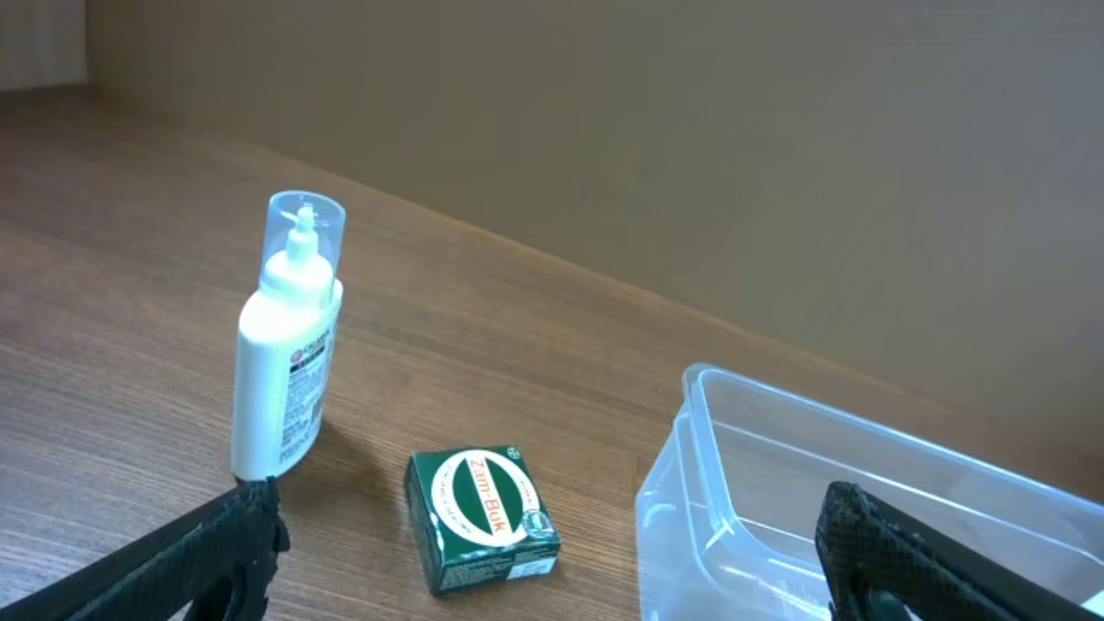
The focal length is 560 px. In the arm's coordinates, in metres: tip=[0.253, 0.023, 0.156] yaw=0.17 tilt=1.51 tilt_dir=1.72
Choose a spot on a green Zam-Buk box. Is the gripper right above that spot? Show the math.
Green Zam-Buk box: at (489, 537)
Where the gripper would land: below the picture
Error right in the picture ≈ 0.021 m
Error up in the picture ≈ 0.107 m
Picture right, in the arm's axes = (cos(yaw), sin(yaw)) = (cos(0.17), sin(0.17)) = (0.986, 0.169)
Picture up, in the arm's axes = (-sin(yaw), cos(yaw)) = (-0.169, 0.986)
Move = error right · picture right + error up · picture up = 0.021 · (0.986, 0.169) + 0.107 · (-0.169, 0.986) = (0.003, 0.109) m
New position = tip + move = (0.253, 0.023) + (0.003, 0.109) = (0.256, 0.132) m
Length of the move = √(0.003² + 0.109²) = 0.109 m
Lined up (within 0.02 m)? 0.109 ≥ 0.02, so no
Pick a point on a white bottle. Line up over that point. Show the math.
White bottle: at (288, 313)
Where the gripper would land: below the picture
Error right in the picture ≈ -0.089 m
Error up in the picture ≈ 0.132 m
Picture right, in the arm's axes = (cos(yaw), sin(yaw)) = (cos(0.17), sin(0.17)) = (0.986, 0.169)
Picture up, in the arm's axes = (-sin(yaw), cos(yaw)) = (-0.169, 0.986)
Move = error right · picture right + error up · picture up = -0.089 · (0.986, 0.169) + 0.132 · (-0.169, 0.986) = (-0.110, 0.115) m
New position = tip + move = (0.253, 0.023) + (-0.110, 0.115) = (0.143, 0.138) m
Length of the move = √((-0.110)² + 0.115²) = 0.159 m
Lined up before moving (within 0.02 m)? 0.159 ≥ 0.02, so no
